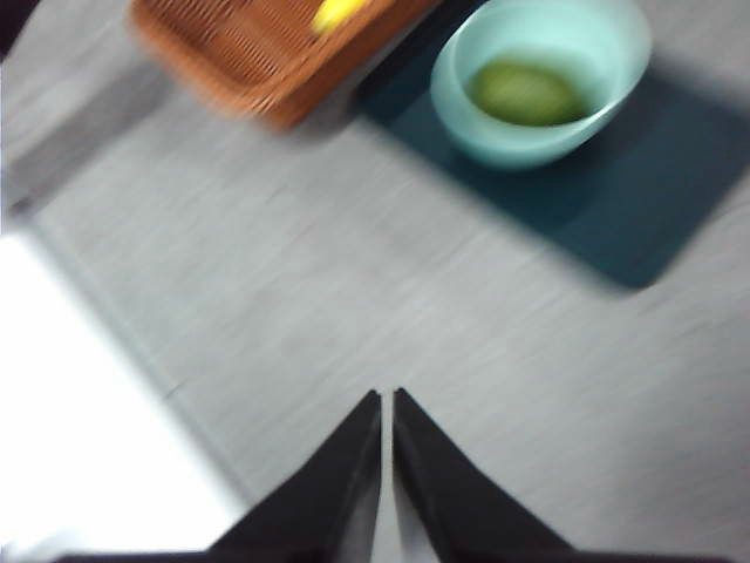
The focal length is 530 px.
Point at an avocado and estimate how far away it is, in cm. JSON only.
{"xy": [526, 93], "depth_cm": 33.9}
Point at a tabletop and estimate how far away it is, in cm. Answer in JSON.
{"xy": [353, 283], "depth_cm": 36.8}
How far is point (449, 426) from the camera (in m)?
0.317
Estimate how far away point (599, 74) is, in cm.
36.0
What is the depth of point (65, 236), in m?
0.437
